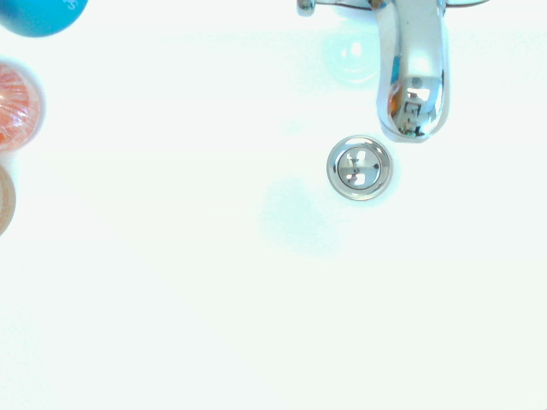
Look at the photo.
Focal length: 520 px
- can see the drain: 1.
